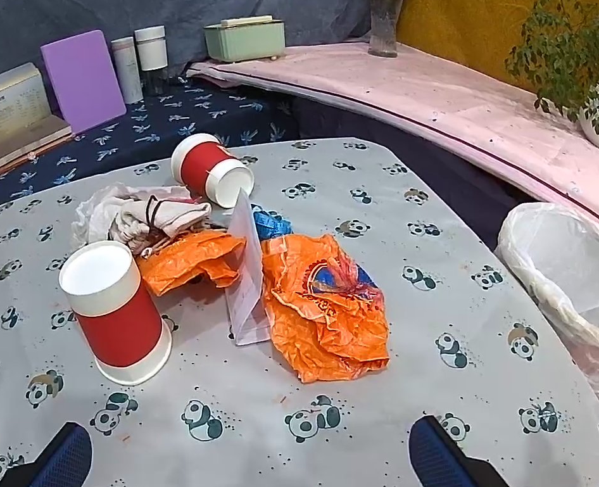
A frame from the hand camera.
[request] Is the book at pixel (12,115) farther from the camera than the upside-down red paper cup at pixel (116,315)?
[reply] Yep
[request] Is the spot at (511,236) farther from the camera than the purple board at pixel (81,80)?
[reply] Nope
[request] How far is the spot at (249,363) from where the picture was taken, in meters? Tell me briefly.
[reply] From where the picture was taken, the spot at (249,363) is about 0.264 meters away.
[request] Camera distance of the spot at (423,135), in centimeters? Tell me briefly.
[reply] Seen from the camera, the spot at (423,135) lies at a depth of 60.0 centimeters.
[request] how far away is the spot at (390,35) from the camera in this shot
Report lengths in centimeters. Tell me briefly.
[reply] Looking through the camera, the spot at (390,35) is about 112.8 centimeters away.
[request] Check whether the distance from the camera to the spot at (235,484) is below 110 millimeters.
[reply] Nope
